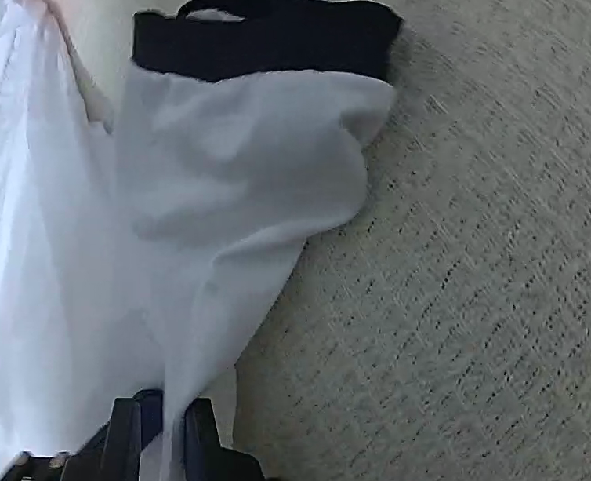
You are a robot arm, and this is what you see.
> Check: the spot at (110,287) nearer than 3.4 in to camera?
no
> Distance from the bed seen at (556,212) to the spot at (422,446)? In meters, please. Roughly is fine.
0.05 m
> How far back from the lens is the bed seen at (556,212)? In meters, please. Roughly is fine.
0.07 m
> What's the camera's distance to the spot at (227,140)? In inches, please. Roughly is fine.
5 in
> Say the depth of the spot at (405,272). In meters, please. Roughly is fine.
0.10 m
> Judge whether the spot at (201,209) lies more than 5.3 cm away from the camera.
yes
